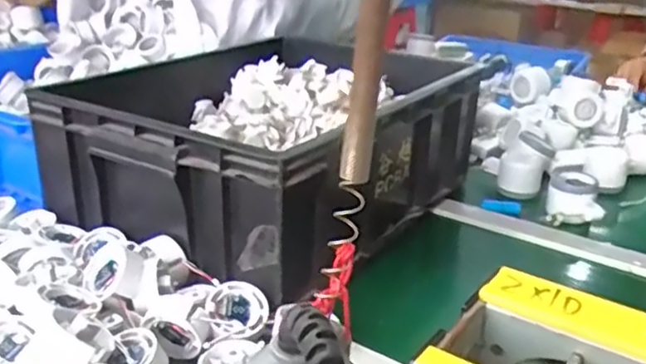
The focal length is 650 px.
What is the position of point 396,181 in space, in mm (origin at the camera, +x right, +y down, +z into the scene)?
(85, 0, 756)

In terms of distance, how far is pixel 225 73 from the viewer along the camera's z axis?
93.6cm

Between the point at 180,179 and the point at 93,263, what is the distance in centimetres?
11.2

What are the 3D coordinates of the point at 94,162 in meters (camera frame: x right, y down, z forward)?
(-0.231, -0.020, 0.661)

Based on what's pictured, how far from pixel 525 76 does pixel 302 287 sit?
0.688 m

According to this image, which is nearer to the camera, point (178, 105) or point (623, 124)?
point (178, 105)

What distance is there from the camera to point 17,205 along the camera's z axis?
77.4 cm

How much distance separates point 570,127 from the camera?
1019mm

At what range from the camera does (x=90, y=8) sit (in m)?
1.141

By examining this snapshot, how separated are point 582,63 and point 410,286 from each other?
1.569m

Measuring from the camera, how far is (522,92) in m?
1.120

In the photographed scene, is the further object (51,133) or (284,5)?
(284,5)

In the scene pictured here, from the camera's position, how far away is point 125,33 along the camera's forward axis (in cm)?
109.7

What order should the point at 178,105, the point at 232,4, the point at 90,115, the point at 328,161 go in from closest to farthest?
the point at 328,161 < the point at 90,115 < the point at 178,105 < the point at 232,4

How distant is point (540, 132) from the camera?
1.010 meters

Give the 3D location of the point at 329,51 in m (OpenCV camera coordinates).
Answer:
(0.010, -0.204, 1.028)

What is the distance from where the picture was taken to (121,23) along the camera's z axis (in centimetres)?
110.1

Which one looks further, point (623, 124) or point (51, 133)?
point (623, 124)

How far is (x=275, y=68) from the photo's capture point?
35.62 inches

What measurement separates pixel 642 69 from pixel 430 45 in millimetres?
447

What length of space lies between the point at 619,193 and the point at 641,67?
0.555m

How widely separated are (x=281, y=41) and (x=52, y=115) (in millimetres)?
428

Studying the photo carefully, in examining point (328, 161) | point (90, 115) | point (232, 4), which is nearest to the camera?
point (328, 161)
